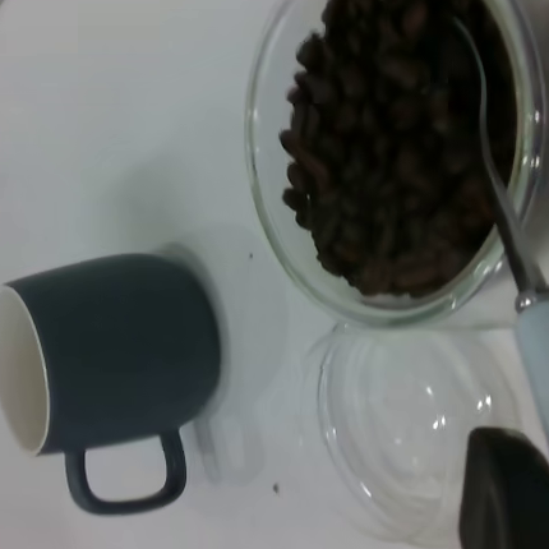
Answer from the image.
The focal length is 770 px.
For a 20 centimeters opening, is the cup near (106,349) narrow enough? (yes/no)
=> yes
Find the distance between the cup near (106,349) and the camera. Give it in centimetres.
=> approx. 33.3 centimeters
